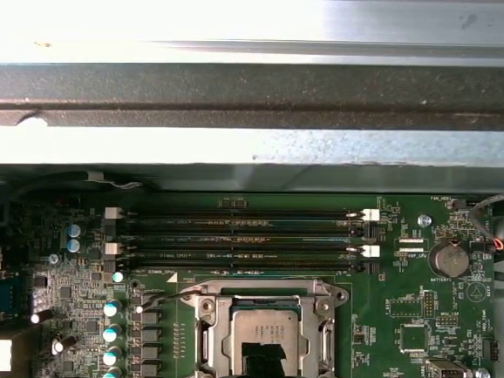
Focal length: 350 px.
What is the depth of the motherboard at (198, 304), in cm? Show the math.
Actual size ≈ 29.8 cm
Endpoints: (3, 304), (491, 304)
Size in pixels = 491 - 3 = 488 px
Depth = focal length × actual size / size in pixels = 350 × 29.8 / 488 = 21.4 cm
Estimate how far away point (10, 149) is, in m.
0.064
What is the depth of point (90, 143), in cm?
6.4
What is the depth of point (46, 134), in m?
0.064
